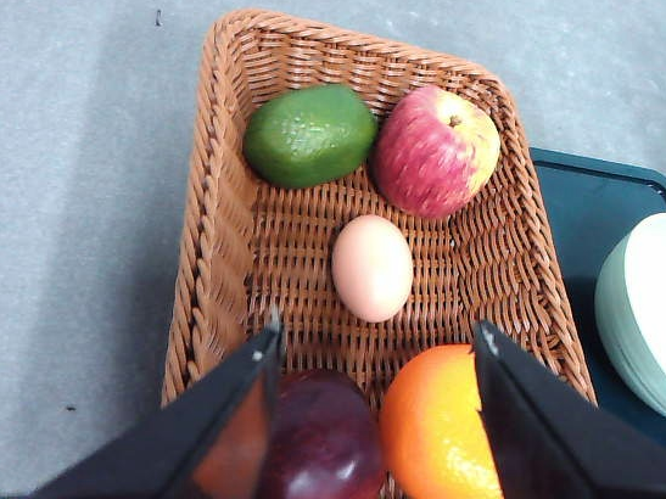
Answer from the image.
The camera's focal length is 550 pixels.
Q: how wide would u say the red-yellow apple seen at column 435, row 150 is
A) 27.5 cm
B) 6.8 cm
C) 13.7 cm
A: B
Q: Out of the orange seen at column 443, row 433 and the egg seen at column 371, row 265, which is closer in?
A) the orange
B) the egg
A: A
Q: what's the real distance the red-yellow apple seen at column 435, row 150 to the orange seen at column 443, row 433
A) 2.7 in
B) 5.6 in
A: B
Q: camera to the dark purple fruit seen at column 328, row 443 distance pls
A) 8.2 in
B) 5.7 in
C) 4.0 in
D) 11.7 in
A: A
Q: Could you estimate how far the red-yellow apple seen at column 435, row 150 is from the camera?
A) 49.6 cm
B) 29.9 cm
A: B
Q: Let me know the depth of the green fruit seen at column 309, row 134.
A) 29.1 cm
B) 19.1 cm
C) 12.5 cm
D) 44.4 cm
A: A
